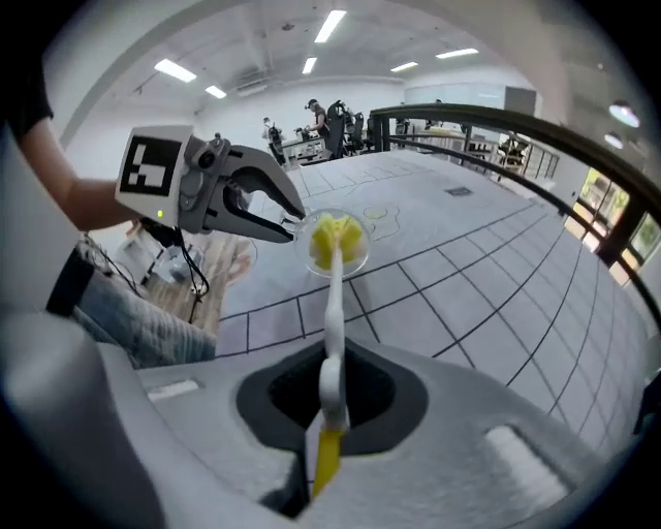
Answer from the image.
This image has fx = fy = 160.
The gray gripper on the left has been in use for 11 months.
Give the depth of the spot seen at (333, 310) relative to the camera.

In camera coordinates, the spot seen at (333, 310) has a depth of 9.8 cm.

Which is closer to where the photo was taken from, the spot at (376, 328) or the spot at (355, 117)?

In this photo, of the spot at (376, 328) and the spot at (355, 117), the one closer to the camera is the spot at (376, 328).

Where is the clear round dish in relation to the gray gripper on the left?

The clear round dish is next to the tips of the gray gripper's jaws.

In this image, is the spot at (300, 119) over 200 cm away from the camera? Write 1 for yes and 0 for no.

1

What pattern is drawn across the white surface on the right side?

A grid of dark lines

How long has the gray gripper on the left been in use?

11 months

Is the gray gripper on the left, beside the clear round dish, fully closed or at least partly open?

At least partly open

